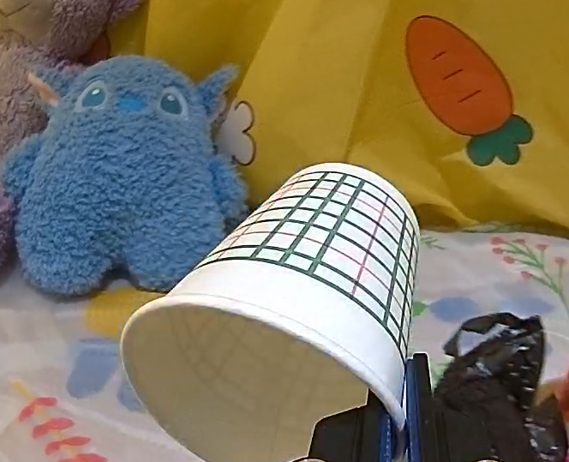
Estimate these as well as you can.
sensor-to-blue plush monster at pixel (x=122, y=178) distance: 36 centimetres.
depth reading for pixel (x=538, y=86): 42 centimetres.
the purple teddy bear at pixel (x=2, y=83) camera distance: 43 centimetres.
